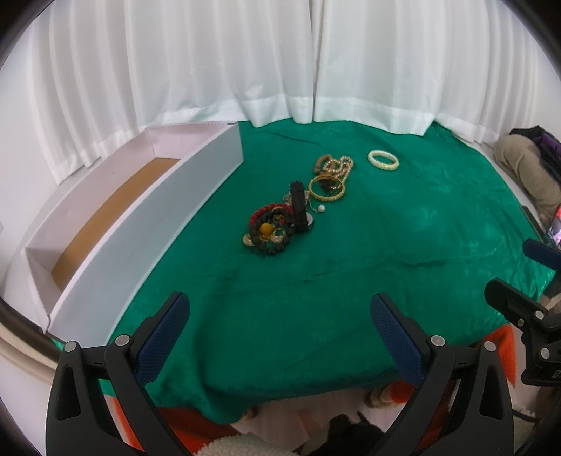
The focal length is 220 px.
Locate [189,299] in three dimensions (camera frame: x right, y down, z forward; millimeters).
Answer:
(-106, 82, 238)

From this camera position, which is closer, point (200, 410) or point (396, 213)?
point (200, 410)

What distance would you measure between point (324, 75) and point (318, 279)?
1.902 feet

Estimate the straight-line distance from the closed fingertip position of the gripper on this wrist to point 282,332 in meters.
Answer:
0.11

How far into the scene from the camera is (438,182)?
15.02 inches

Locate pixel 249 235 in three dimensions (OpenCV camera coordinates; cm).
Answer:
(-4.0, 0.4, 29.9)

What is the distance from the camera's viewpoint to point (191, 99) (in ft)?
1.86

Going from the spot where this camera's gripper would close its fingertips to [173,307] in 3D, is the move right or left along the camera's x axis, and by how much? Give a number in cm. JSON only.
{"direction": "left", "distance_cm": 4.7}

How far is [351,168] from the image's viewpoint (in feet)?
1.37

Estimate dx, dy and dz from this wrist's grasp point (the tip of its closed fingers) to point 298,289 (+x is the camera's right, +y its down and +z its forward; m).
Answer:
(0.024, 0.032, 0.112)

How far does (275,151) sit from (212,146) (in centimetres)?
19.1

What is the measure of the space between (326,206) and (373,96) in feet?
1.58

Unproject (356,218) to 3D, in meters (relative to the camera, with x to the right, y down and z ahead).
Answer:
(0.122, -0.022, 0.320)

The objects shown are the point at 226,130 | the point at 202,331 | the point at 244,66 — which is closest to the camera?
the point at 202,331

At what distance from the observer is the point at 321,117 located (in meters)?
0.60

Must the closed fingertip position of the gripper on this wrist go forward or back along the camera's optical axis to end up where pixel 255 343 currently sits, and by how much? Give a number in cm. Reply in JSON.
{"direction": "forward", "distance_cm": 7.1}

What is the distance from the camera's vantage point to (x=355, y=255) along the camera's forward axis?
27.2cm

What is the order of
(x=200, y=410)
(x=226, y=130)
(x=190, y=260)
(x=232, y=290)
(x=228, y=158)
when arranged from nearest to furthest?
(x=200, y=410), (x=232, y=290), (x=190, y=260), (x=226, y=130), (x=228, y=158)

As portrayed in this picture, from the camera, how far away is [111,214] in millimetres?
355

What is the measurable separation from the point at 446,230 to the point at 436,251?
6.5 centimetres

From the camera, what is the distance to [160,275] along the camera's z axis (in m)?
0.26

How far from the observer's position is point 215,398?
0.16 m

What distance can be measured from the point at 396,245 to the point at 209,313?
264 millimetres

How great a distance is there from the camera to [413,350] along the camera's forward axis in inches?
2.31

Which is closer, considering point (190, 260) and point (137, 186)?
point (190, 260)

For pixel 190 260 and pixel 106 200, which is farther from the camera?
pixel 106 200

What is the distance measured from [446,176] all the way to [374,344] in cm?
45.5
